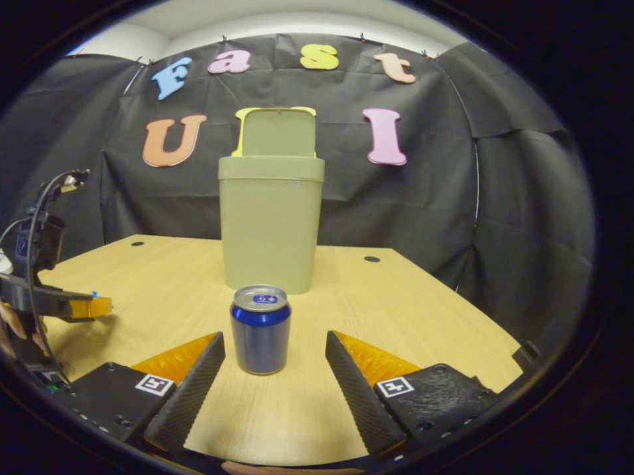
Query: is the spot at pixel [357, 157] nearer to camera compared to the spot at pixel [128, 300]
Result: nope
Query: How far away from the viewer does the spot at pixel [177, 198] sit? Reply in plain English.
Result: The depth at the spot at pixel [177, 198] is 0.734 metres.
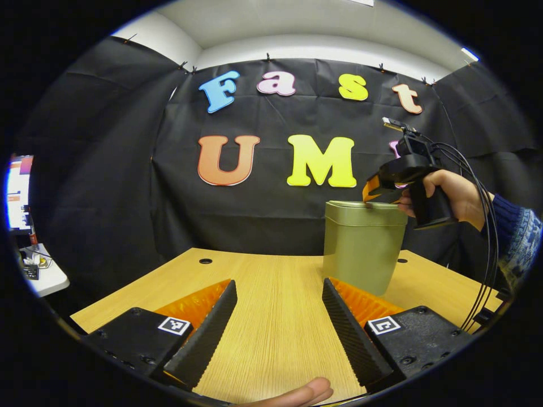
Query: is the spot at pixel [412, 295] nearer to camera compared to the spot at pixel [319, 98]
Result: yep
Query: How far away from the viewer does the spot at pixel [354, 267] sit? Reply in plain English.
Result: The depth at the spot at pixel [354, 267] is 0.354 metres.
